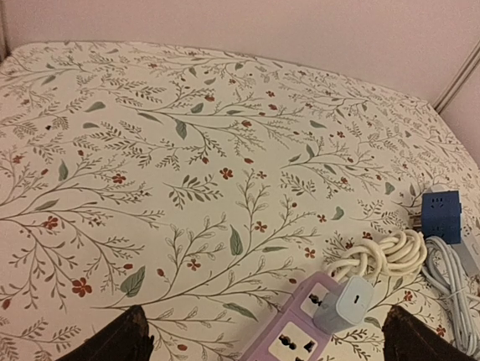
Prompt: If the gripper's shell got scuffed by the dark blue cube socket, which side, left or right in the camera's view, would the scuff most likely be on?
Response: right

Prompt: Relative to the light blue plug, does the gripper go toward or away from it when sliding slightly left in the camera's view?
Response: away from

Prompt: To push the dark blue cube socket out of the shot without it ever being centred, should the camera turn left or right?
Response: left

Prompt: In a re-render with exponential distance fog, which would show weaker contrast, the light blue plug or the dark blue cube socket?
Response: the dark blue cube socket

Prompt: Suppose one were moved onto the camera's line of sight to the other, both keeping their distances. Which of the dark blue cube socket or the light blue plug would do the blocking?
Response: the light blue plug

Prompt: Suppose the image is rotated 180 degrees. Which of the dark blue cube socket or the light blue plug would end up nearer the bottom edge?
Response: the dark blue cube socket

